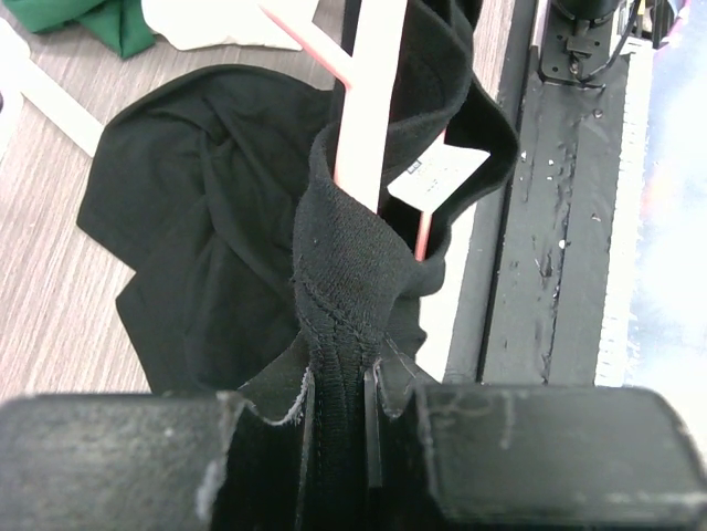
**From where this photo was taken, how far away is point (x=382, y=358)?**
About 10.2 cm.

**What is the distance between the camera and the pink bar located at (x=370, y=93)?**
About 10.5 cm.

**how far is it the pink bar located at (x=370, y=93) to point (x=687, y=70)**
About 53.5 cm.

**In this picture, how far from the camera is point (x=2, y=367)?**
About 40.9 cm.

**What distance is point (x=669, y=82) from the camera at?**
About 46.1 cm.

**Quick one: depth of point (x=39, y=260)?**
About 43.0 cm.

**Tell me the distance from the viewpoint to point (x=39, y=122).**
About 46.0 cm.

